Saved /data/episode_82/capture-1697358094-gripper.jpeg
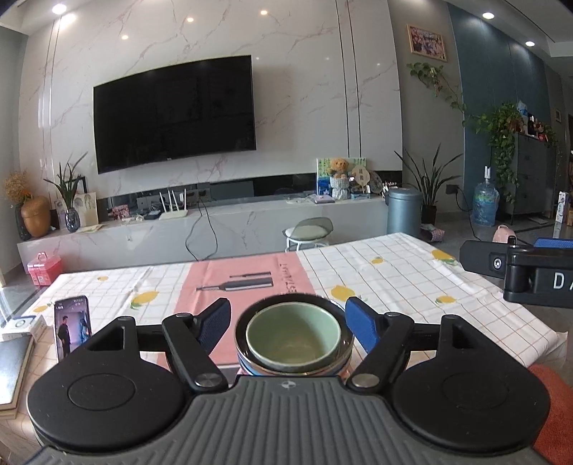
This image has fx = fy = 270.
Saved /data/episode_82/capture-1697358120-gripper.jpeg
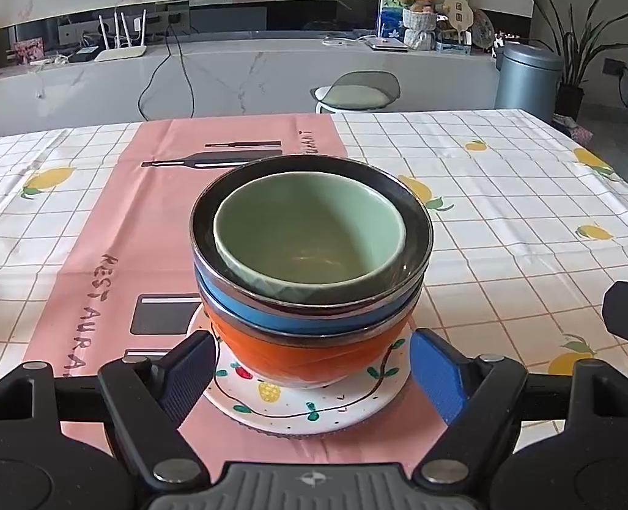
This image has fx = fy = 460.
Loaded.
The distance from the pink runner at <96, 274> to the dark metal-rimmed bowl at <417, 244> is 0.3 m.
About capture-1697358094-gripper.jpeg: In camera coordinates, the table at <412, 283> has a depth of 0.5 m.
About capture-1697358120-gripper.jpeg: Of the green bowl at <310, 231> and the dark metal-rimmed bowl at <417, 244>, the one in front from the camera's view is the dark metal-rimmed bowl.
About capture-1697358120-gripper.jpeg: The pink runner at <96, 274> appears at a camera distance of 0.4 m.
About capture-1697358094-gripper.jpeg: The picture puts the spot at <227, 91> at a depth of 1.5 m.
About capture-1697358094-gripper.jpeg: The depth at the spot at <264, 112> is 1.7 m.
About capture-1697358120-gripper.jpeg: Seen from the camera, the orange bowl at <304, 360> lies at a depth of 0.2 m.
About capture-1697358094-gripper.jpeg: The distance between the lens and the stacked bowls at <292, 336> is 0.3 m.
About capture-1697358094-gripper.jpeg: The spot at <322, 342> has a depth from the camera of 0.3 m.
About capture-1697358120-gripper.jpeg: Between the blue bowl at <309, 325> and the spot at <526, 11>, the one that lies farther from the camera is the spot at <526, 11>.
